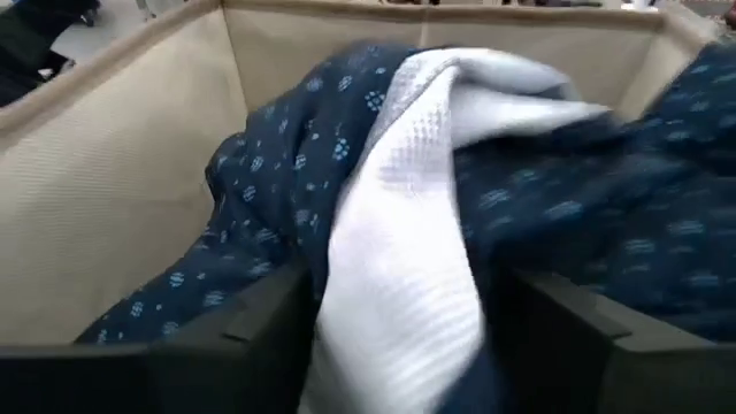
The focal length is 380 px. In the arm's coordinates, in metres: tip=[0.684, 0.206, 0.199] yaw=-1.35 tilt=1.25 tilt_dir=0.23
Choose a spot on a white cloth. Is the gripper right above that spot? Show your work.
White cloth: at (403, 231)
Where the gripper would land: (399, 272)
Offset right in the picture ≈ -0.002 m
Offset up in the picture ≈ -0.013 m, ignoring height (the point only appears above the landing spot because of the viewpoint)
Picture right, in the arm's axes = (cos(yaw), sin(yaw)) = (cos(-1.35), sin(-1.35)) = (0.219, -0.976)
Picture up, in the arm's axes = (-sin(yaw), cos(yaw)) = (0.976, 0.219)
Move = offset right × picture right + offset up × picture up = -0.002 × (0.219, -0.976) + (-0.013) × (0.976, 0.219) = (-0.013, -0.001) m
Goal = tip + move = (0.684, 0.206) + (-0.013, -0.001) = (0.671, 0.205) m
Length of the move = √((-0.013)² + (-0.001)²) = 0.013 m
Lined up (within 0.02 m)? 0.013 < 0.02, so yes
